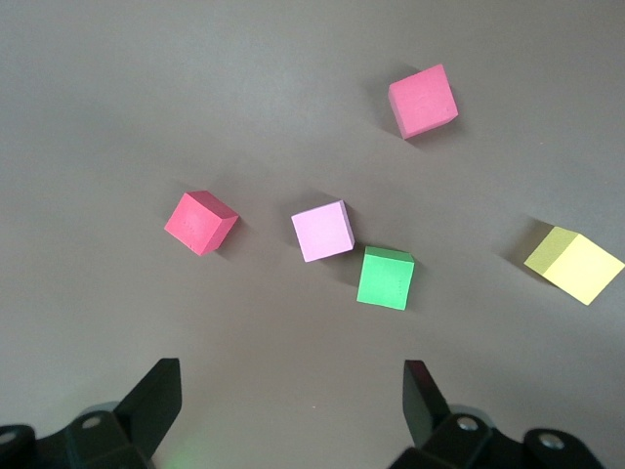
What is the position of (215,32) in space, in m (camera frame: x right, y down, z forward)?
(-0.135, -0.277, 0.506)

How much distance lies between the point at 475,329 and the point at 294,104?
39.2 cm

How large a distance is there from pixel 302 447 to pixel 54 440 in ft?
1.83

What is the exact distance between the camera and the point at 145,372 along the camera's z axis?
2.014ft

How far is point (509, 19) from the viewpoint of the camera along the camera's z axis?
0.45m

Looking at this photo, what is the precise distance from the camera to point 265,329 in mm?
566

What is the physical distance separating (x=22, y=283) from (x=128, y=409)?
26.17 inches

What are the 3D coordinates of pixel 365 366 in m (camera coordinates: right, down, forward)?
(0.073, 0.187, 0.550)

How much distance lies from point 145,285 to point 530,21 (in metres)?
0.63

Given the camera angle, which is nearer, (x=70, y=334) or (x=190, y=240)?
(x=190, y=240)

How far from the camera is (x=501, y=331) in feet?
1.68

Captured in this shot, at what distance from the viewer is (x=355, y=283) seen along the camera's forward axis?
1.745ft

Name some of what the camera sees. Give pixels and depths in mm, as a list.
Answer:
- red block (200, 222): 491 mm

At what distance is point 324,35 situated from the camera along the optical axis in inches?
19.07

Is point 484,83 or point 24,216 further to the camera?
point 24,216

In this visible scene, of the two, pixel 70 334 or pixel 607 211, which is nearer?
pixel 607 211

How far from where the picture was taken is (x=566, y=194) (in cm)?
47.0

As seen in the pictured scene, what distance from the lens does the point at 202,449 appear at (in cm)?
62.1
